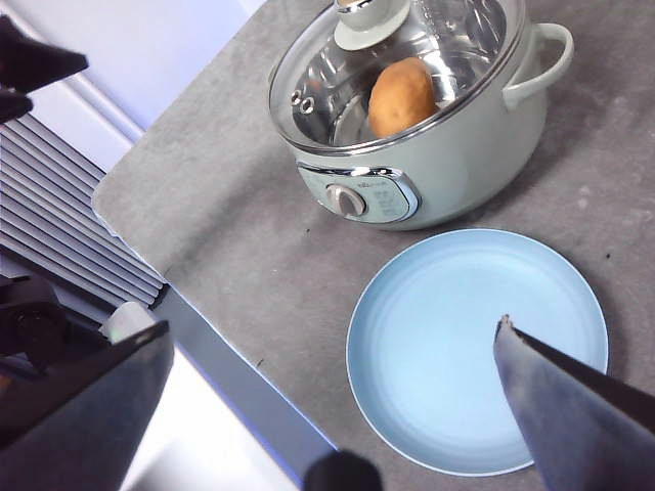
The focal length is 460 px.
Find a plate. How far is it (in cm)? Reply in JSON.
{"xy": [476, 349], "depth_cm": 37.5}
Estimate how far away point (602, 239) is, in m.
0.380
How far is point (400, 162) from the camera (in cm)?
36.7
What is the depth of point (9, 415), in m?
0.078
